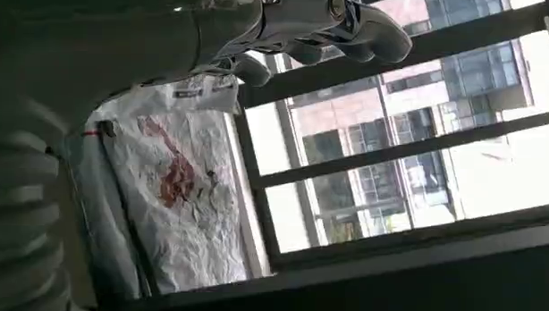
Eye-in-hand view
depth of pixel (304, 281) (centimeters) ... 27.9
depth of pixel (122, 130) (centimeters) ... 40.0
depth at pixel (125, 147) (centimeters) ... 40.1
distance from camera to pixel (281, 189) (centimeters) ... 229.5
